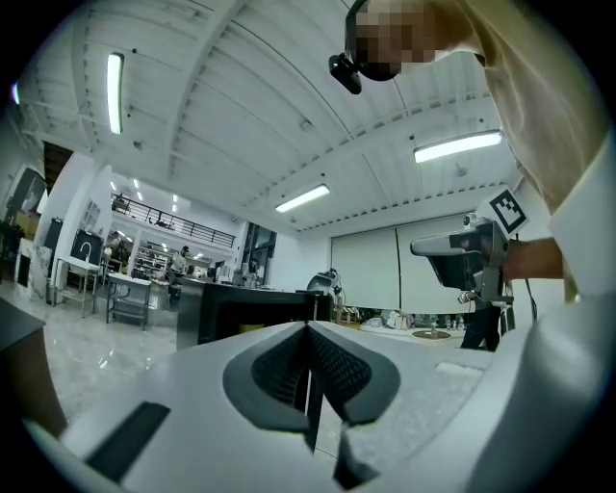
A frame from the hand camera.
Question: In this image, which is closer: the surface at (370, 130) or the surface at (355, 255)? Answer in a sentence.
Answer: The nearer one is the surface at (370, 130).

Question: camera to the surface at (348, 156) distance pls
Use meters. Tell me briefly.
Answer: Close to 1.74m.

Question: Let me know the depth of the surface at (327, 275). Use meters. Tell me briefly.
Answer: 2.19m or so.

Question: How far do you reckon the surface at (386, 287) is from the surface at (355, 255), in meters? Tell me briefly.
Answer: Looks like 1.05m.

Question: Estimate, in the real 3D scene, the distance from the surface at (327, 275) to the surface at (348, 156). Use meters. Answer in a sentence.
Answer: My estimate is 1.75m.

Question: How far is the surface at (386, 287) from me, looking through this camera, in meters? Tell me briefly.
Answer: About 2.91m from the camera.

